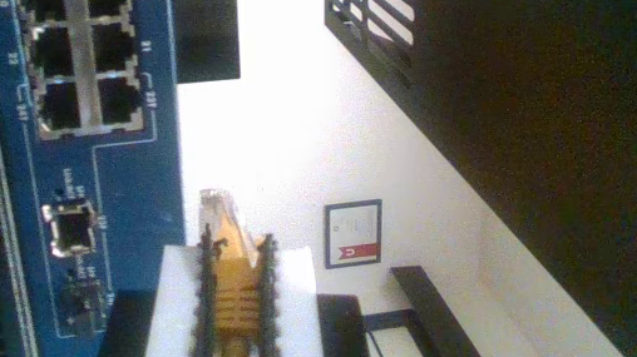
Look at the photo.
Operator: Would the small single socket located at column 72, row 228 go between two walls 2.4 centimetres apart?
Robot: Yes.
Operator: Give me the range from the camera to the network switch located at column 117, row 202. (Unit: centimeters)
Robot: 20
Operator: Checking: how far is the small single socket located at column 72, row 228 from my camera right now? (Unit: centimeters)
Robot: 20
